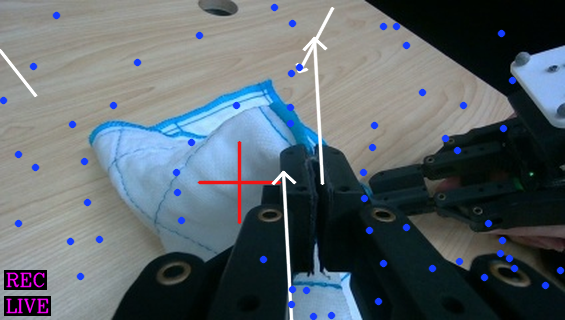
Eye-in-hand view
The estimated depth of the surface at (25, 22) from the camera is 0.274 meters.
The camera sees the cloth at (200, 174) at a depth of 0.143 meters.
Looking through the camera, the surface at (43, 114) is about 0.218 meters away.
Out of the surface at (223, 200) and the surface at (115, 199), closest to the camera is the surface at (223, 200).
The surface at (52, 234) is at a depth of 0.171 meters.
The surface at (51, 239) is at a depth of 0.169 meters.
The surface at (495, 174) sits 0.203 meters from the camera.
